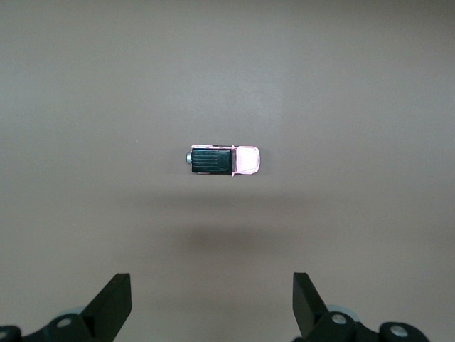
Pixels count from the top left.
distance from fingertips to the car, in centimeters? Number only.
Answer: 32.7
